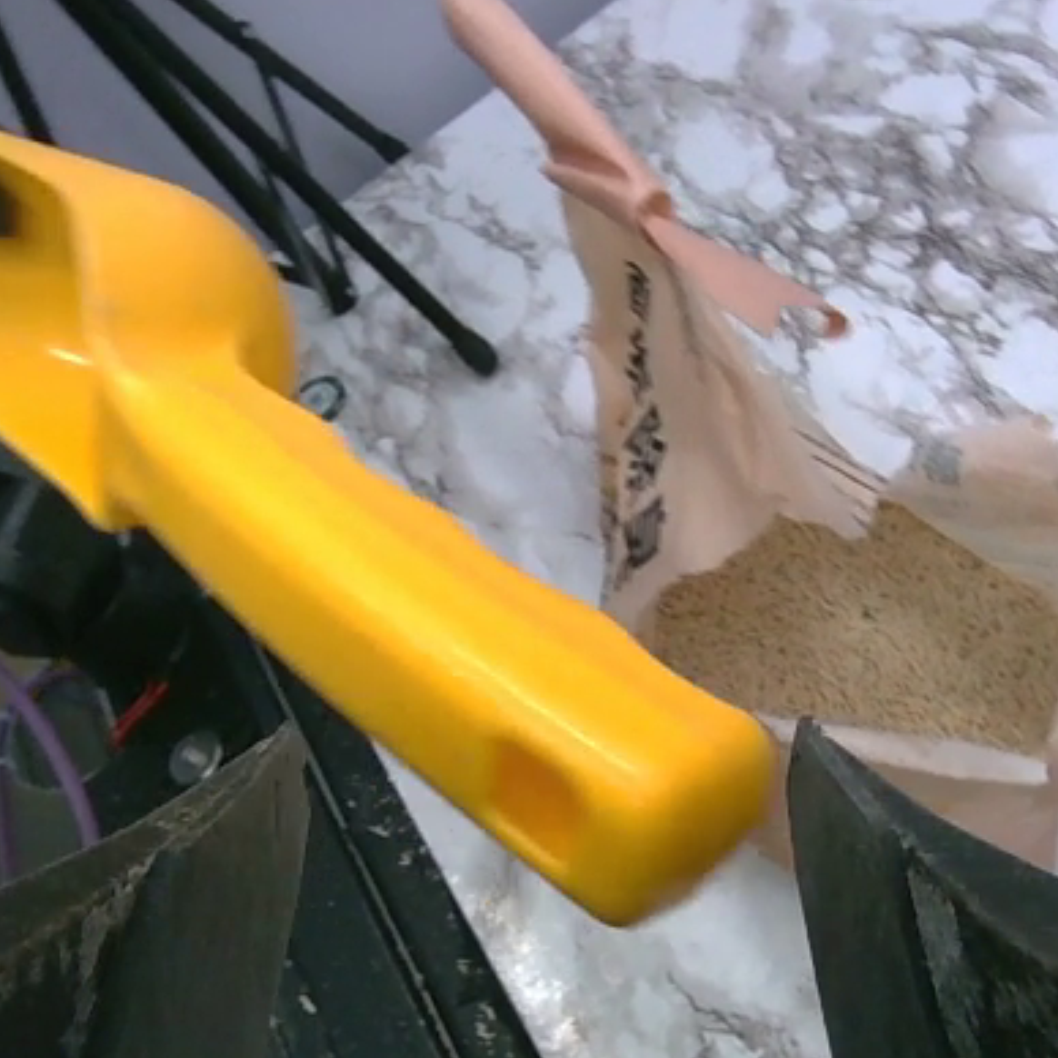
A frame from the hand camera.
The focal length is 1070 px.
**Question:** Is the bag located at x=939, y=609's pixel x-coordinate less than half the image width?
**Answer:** No.

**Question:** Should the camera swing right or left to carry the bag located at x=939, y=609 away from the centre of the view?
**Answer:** Left.

